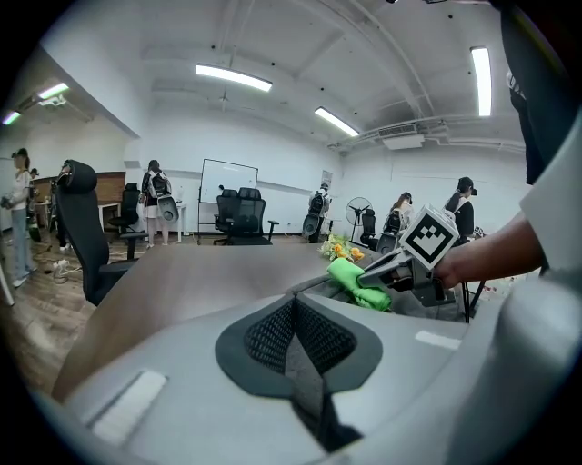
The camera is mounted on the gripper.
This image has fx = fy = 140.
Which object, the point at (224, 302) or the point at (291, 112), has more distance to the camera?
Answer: The point at (291, 112)
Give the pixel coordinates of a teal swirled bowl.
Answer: No teal swirled bowl in this image
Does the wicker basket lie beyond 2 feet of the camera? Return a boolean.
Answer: Can't see any wicker basket
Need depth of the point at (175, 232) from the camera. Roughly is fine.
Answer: Approximately 8 feet
